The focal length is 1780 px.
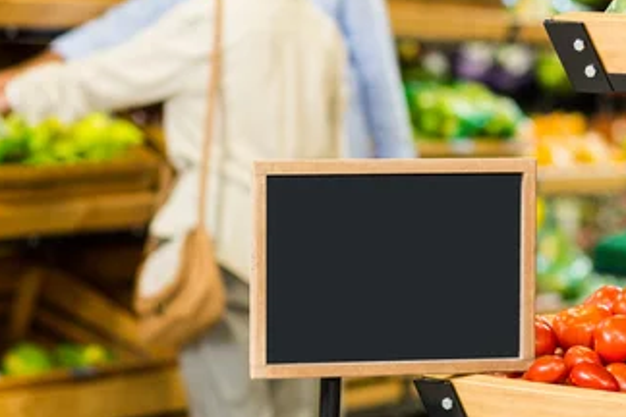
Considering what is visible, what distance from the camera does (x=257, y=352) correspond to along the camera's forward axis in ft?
7.50

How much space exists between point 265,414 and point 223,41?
3.08ft

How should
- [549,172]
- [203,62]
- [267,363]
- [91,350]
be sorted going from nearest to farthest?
[267,363] → [203,62] → [91,350] → [549,172]

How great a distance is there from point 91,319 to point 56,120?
686 millimetres

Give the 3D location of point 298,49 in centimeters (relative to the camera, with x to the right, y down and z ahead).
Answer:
(-3, -38, 425)

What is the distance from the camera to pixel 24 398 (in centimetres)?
457

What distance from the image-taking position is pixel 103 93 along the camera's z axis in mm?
4276

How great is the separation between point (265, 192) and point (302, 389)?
89.8 inches

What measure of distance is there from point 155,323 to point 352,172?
207 cm

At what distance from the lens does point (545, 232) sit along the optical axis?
7083mm

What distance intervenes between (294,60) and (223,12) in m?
0.22

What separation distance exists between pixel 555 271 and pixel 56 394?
2735 millimetres

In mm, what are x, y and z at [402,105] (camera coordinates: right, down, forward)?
(261, -300, 5162)

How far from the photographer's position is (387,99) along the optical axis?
201 inches

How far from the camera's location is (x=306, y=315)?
2305 millimetres

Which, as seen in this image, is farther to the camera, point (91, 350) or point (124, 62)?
point (91, 350)

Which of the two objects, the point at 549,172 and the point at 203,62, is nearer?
the point at 203,62

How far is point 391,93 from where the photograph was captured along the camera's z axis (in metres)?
5.09

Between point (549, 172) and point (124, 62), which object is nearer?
point (124, 62)

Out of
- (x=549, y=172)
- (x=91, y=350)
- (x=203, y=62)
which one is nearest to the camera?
(x=203, y=62)

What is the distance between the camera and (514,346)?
2.37m

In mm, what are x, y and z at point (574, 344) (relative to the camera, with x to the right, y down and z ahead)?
(366, 190, 2497)

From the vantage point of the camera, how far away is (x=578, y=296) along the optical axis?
269 inches
